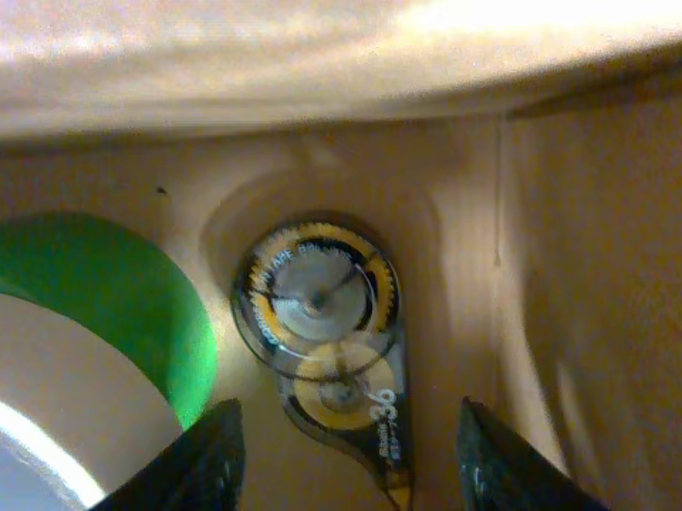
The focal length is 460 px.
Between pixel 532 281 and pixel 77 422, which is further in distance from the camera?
pixel 532 281

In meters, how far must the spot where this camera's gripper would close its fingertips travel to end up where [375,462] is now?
0.07

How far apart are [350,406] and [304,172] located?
74 mm

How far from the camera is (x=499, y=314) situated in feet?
0.45

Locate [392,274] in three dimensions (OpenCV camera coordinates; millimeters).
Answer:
(15, 6, 134)

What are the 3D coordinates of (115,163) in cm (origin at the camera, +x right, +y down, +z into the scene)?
(-6.5, -2.7, 13.4)

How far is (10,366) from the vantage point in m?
0.08

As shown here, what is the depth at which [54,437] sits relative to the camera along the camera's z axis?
0.07 meters

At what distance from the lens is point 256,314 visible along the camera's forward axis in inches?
5.48

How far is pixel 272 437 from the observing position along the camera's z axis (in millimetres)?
153

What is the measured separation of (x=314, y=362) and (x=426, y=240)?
1.99 inches

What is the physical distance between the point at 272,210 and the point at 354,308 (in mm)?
37

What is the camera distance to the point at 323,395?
0.478ft

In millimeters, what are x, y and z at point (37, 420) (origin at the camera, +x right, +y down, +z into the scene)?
(-48, 26, 73)

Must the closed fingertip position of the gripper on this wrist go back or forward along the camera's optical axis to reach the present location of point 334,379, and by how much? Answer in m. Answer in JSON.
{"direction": "forward", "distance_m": 0.049}

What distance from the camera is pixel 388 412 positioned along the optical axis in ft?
0.48

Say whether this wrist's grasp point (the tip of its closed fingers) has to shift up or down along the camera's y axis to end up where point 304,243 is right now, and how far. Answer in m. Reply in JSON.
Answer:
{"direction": "up", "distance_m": 0.038}

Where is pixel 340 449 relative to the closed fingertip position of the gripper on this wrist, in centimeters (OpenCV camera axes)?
(-0.2, 2.9, 5.6)

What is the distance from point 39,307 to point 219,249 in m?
0.06

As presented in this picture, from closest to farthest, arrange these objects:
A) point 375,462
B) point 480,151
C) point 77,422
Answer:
point 77,422, point 480,151, point 375,462

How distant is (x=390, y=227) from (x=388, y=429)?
65 millimetres

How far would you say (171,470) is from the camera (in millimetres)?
65

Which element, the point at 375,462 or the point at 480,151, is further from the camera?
the point at 375,462

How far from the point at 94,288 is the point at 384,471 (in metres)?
0.11

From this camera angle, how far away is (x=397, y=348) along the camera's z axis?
14.0 centimetres

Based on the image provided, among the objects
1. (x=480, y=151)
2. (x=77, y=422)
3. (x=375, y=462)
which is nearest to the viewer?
(x=77, y=422)

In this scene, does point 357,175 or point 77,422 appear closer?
point 77,422
